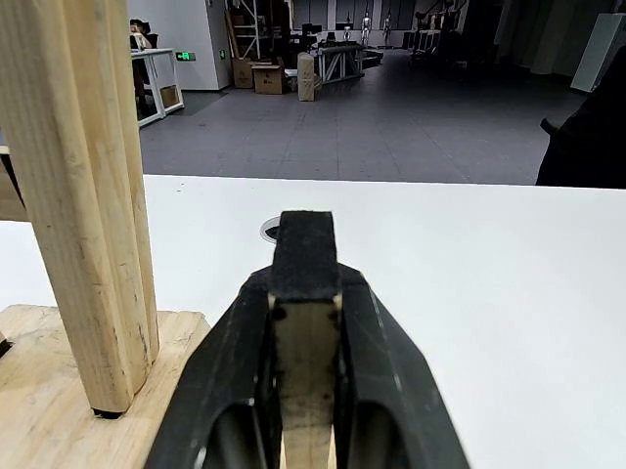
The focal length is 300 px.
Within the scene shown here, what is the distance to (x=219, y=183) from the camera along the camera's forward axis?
0.371 metres

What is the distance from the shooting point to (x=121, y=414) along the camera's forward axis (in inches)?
5.26

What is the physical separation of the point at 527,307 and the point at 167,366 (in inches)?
9.81

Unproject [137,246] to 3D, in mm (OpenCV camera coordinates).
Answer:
(-69, -3, 121)

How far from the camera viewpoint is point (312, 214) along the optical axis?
0.085 meters

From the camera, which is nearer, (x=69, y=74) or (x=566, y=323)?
(x=69, y=74)

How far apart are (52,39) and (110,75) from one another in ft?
0.061

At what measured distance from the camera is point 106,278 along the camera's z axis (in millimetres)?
110

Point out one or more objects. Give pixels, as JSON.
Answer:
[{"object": "green wall sign", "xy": [185, 56]}]

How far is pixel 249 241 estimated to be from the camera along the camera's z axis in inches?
10.91

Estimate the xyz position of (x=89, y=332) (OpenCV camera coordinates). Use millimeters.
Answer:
(-87, 31, 119)

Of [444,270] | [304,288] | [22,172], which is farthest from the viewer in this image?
[444,270]

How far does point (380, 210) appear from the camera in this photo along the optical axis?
33.1 centimetres

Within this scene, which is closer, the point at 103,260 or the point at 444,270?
the point at 103,260

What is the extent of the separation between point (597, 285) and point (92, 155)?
0.349 meters

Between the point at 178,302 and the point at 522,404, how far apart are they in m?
0.225

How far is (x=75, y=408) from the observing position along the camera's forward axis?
129mm

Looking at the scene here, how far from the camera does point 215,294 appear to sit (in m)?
0.223
